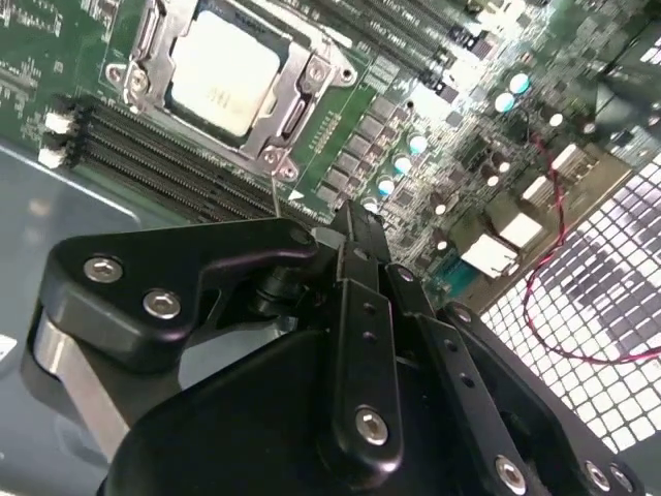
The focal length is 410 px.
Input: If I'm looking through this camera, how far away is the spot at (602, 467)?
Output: It's about 0.080 metres away.
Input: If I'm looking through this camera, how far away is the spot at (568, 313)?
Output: It's about 0.160 metres away.
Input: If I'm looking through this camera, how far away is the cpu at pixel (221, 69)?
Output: It's about 0.183 metres away.
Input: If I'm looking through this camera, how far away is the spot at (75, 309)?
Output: It's about 0.065 metres away.
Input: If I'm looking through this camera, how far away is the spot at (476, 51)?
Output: It's about 0.162 metres away.
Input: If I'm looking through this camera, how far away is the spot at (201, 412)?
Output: It's about 0.060 metres away.
